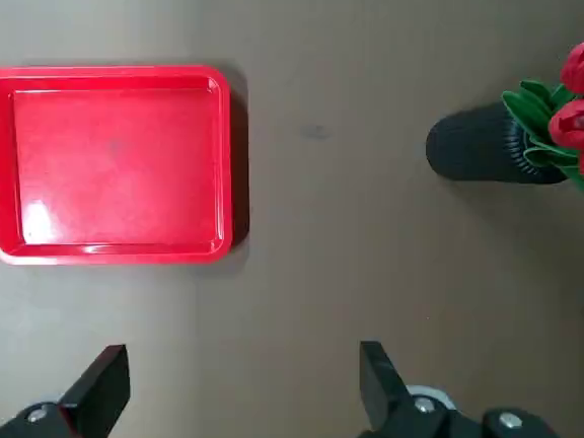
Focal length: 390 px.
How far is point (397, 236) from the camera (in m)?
0.57
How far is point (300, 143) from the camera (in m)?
0.56
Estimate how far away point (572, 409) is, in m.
0.61
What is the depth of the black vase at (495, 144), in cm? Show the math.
Real size ≈ 8.4 cm
Edges: (494, 180), (498, 102)
Size in pixels = √((498 - 494)² + (180 - 102)²) = 78 px
Distance from the camera = focal length × real size / size in pixels = 390 × 8.4 / 78 = 42.0 cm
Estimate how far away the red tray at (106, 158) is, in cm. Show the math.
Real size ≈ 26.2 cm
Edges: (103, 67), (106, 262)
Size in pixels = √((106 - 103)² + (262 - 67)²) = 195 px
Distance from the camera = focal length × real size / size in pixels = 390 × 26.2 / 195 = 52.4 cm
